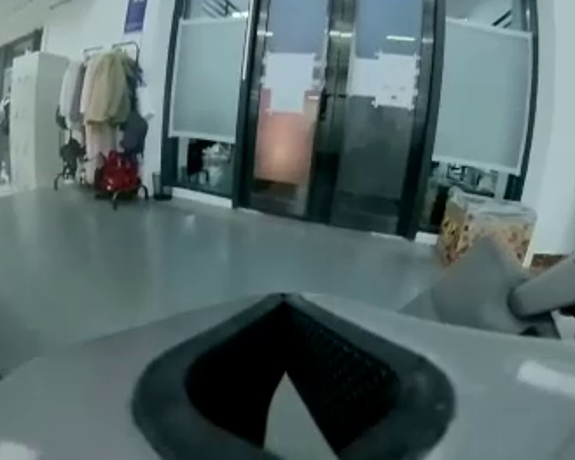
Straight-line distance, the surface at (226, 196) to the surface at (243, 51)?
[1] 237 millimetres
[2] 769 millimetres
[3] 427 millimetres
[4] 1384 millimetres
[4]
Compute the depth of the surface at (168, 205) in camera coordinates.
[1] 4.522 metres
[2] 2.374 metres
[2]
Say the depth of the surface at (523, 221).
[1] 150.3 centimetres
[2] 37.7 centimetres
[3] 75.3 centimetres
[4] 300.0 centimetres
[1]
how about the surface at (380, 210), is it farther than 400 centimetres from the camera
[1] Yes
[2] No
[2]
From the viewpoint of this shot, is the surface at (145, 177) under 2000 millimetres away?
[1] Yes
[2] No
[2]
